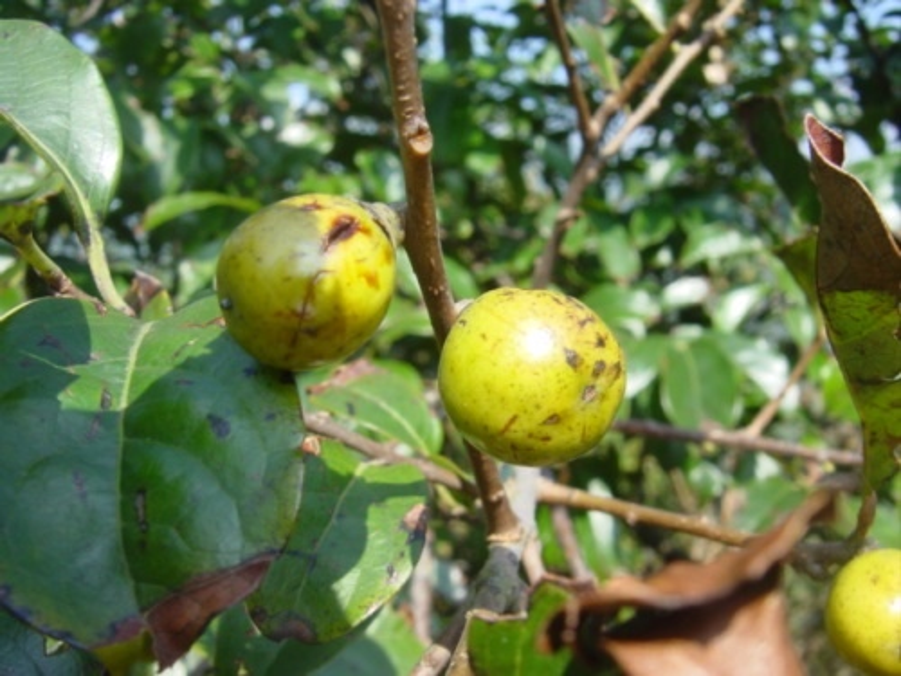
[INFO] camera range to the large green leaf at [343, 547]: 19.7 cm
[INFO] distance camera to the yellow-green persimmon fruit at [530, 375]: 16.5 cm
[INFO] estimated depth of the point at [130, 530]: 15.4 cm
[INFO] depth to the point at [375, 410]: 26.4 cm
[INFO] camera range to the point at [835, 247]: 16.6 cm
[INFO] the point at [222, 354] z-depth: 16.8 cm
